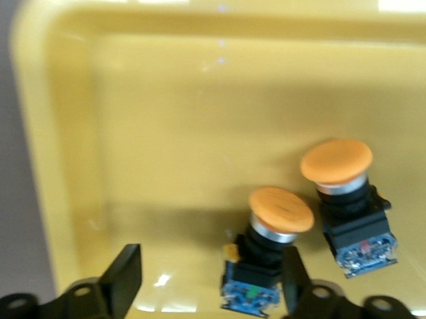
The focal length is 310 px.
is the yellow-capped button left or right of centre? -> Right
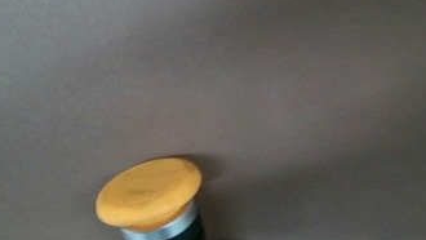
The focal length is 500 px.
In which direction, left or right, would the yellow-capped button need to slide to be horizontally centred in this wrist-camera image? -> Right
